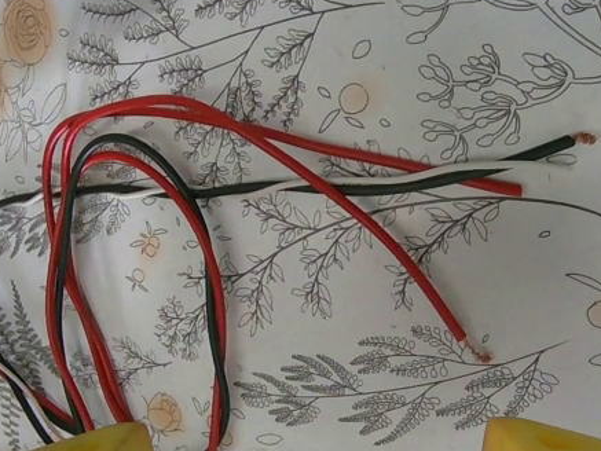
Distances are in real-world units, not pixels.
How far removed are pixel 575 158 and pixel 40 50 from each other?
0.192 meters

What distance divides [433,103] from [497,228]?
38mm

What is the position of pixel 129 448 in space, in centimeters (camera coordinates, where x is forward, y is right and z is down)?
(8.2, -2.6, 3.5)

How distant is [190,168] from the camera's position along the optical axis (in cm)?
18.7

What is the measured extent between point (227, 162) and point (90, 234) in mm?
73

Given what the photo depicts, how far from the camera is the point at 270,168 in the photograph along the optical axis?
17.4 centimetres

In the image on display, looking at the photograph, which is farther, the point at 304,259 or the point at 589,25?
the point at 304,259

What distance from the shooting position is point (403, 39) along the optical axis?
147 mm

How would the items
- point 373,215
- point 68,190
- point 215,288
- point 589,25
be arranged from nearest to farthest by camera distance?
1. point 589,25
2. point 373,215
3. point 215,288
4. point 68,190

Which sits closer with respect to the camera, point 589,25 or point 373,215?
point 589,25

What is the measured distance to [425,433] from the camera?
0.540 ft

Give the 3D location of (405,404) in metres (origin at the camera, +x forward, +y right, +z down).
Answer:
(0.166, 0.033, 0.056)

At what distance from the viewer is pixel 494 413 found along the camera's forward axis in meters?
0.154

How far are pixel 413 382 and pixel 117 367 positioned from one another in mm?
126

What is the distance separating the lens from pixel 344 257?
0.167 m

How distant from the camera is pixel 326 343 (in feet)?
0.574

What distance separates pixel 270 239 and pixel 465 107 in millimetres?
74

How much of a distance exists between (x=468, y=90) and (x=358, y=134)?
0.033m

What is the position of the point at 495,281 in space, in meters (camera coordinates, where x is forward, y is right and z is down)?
(0.147, 0.054, 0.015)

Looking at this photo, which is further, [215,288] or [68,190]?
[68,190]

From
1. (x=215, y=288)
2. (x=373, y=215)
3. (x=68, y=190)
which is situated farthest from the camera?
(x=68, y=190)

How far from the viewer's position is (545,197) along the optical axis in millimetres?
138

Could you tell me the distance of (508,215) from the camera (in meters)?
0.143
